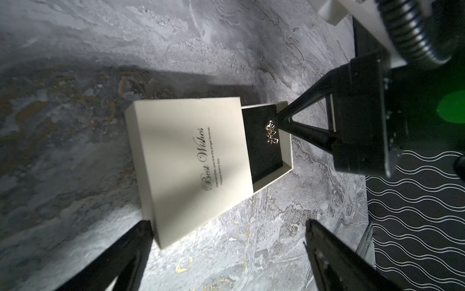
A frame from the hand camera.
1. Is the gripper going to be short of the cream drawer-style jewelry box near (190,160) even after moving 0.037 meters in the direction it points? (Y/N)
N
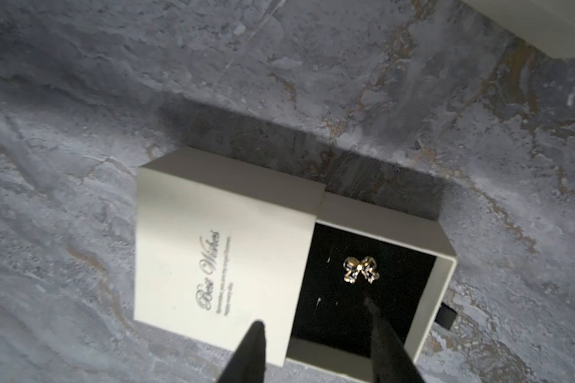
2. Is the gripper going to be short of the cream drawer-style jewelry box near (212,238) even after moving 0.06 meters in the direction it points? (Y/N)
N
